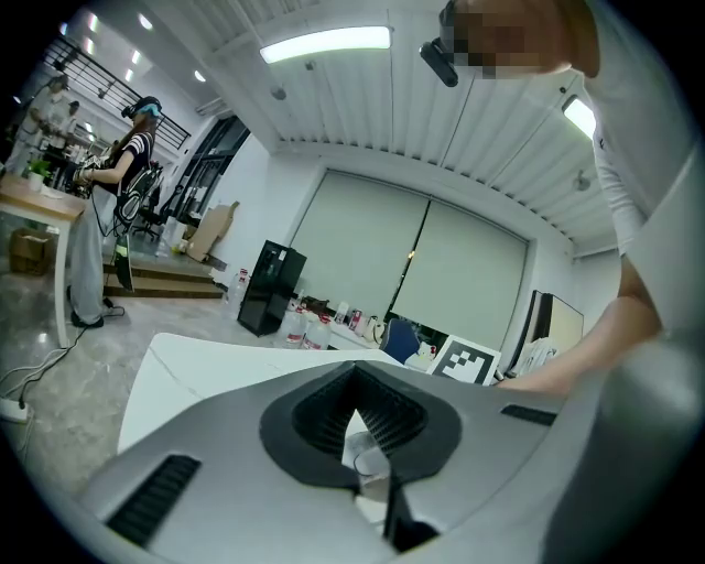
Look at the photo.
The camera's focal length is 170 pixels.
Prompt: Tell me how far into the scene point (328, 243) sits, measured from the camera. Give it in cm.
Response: 248 centimeters

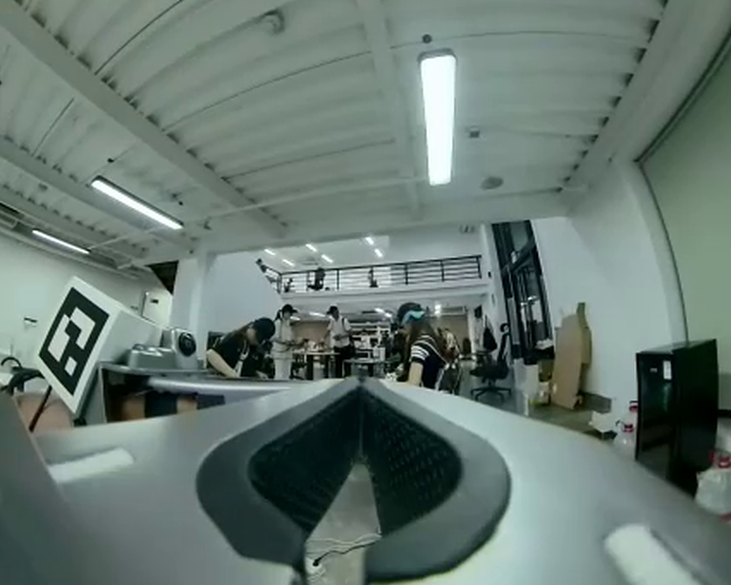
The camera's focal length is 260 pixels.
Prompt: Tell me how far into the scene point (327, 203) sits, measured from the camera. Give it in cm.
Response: 309 centimeters

